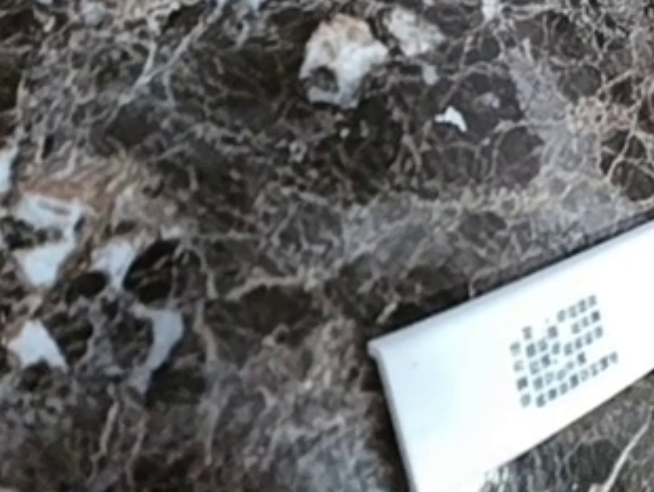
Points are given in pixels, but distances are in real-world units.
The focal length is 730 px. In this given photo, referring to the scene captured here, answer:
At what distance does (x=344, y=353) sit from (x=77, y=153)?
4.9 cm

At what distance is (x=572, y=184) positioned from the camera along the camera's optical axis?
0.440ft

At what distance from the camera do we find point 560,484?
12.9 centimetres

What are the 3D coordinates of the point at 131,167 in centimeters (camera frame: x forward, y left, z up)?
(9.6, 2.7, 1.1)

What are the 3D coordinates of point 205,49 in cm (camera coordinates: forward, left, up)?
(10.2, 1.8, 2.8)

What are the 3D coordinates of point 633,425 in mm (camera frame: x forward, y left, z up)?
(140, -64, -38)

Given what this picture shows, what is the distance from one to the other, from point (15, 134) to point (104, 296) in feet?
0.081

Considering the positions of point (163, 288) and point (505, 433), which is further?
point (505, 433)

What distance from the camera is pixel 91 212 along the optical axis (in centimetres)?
9.3

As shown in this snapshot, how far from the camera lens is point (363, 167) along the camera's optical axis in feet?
0.370

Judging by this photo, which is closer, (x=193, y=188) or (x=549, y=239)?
(x=193, y=188)

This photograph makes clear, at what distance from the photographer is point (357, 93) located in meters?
0.113

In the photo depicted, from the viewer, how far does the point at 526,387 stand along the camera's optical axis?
122 millimetres

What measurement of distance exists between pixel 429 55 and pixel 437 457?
67 millimetres

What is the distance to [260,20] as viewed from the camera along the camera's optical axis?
0.347 ft

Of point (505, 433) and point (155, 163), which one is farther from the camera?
point (505, 433)

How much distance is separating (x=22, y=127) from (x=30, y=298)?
0.074ft

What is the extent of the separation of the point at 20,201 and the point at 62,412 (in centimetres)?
2.8

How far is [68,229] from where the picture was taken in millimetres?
91

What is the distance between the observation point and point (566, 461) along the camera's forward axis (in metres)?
0.130
